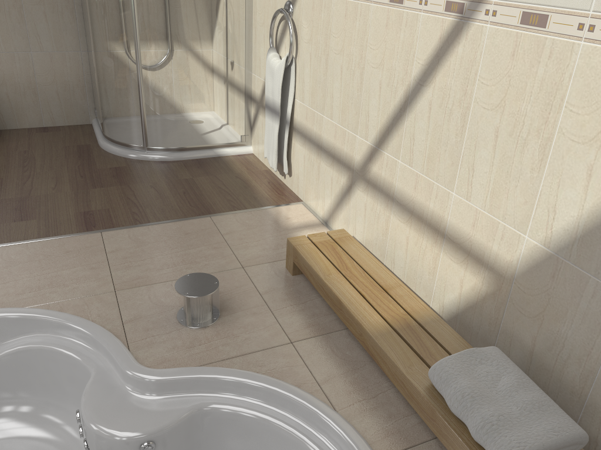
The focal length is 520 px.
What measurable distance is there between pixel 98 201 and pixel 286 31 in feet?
4.18

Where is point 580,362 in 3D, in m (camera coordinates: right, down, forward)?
(0.70, 0.35, 1.31)

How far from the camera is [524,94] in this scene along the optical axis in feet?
4.41

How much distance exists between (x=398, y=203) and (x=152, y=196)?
4.47 ft

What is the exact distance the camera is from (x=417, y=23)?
66.6 inches

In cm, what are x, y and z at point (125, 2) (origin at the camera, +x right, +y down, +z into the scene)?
(-94, -120, 280)

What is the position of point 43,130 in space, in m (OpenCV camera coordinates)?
(-1.75, -0.64, 3.54)

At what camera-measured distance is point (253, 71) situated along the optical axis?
3.14 metres

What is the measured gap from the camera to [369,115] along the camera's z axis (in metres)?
2.03

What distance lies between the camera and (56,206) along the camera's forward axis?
8.32 ft

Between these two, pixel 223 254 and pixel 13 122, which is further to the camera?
pixel 13 122

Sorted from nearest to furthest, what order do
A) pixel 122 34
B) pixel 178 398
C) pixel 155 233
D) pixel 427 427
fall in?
pixel 427 427 < pixel 178 398 < pixel 155 233 < pixel 122 34

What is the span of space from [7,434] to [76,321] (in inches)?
19.4

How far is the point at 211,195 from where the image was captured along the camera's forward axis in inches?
108

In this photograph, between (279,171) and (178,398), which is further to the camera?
(279,171)

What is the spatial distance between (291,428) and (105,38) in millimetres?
2452

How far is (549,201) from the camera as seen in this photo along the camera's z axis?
1325mm

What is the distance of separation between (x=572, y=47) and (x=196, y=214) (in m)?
1.79

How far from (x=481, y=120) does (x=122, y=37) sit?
7.16 feet

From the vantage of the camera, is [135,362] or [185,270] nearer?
[135,362]

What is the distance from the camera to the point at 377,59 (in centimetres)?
193

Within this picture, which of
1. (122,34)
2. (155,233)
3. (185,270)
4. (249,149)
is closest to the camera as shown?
(185,270)

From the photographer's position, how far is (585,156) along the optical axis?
121cm
